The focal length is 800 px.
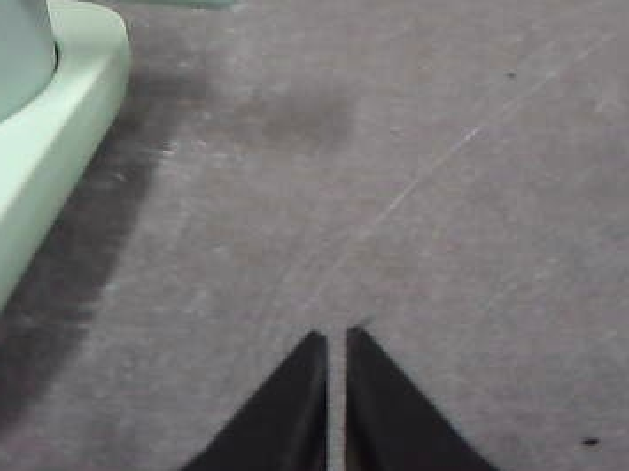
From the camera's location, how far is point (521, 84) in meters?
0.435

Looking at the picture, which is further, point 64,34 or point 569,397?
point 64,34

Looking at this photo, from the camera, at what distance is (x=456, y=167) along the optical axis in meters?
0.373

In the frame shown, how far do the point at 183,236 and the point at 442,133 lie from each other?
5.61 inches

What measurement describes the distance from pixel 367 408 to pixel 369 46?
40.4 centimetres

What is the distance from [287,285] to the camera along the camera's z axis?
12.30 inches

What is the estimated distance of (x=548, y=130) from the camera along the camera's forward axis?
0.397 m

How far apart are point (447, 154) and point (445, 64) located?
9.8 cm

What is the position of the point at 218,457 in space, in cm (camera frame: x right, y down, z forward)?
(-1.0, 2.3, 8.7)

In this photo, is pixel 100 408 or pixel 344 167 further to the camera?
pixel 344 167

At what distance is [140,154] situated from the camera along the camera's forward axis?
38.9cm

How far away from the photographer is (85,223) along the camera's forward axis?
1.135 ft

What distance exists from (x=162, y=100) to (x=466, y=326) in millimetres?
222

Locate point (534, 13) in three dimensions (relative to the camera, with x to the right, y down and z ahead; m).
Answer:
(0.144, -0.145, 0.509)

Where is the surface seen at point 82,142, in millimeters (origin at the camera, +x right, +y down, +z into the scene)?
(-94, -38, 324)

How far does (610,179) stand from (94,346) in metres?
0.233

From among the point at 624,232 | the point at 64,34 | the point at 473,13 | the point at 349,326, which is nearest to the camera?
the point at 349,326

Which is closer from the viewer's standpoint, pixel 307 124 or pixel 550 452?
pixel 550 452

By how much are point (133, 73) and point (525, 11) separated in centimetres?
25.5

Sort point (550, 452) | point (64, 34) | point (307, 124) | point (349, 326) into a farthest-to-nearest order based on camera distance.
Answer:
point (307, 124) → point (64, 34) → point (349, 326) → point (550, 452)

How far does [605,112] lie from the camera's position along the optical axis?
0.408 m

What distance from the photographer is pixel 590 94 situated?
423 mm

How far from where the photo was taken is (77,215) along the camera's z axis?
0.351 m
